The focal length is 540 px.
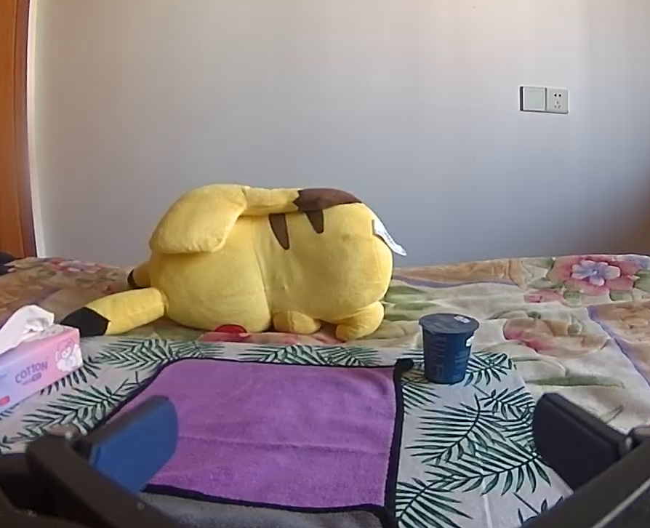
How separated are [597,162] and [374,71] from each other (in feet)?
2.666

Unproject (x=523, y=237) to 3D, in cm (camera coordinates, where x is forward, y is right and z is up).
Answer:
(173.9, 67.1, 9.2)

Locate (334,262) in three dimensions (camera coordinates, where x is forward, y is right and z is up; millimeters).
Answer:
(779, 13, 2)

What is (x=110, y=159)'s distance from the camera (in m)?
1.874

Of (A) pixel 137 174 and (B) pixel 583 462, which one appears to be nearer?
(B) pixel 583 462

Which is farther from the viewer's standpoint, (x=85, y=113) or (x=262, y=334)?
(x=85, y=113)

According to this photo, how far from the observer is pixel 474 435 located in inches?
18.62

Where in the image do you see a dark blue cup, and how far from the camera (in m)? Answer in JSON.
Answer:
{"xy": [447, 347], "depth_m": 0.572}

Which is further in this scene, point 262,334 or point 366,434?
point 262,334

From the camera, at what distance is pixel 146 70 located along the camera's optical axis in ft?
5.837

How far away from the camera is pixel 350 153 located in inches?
69.35

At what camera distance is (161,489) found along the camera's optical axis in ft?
1.223

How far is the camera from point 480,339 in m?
0.753

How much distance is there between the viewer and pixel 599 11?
152.4 cm

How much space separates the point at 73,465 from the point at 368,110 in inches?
68.44

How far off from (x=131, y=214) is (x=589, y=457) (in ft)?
6.531

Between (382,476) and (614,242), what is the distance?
63.79 inches

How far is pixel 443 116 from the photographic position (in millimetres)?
1691
